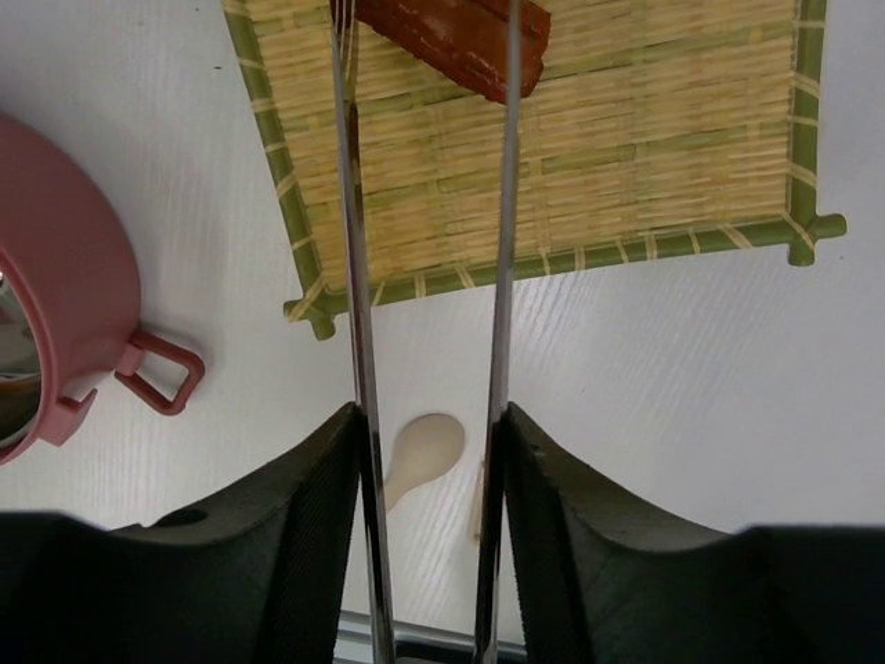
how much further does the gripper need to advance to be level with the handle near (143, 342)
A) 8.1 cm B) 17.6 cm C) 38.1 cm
A)
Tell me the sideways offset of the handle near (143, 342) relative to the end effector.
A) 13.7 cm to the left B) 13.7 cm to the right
A)
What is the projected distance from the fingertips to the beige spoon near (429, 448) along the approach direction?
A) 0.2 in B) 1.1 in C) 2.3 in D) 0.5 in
C)
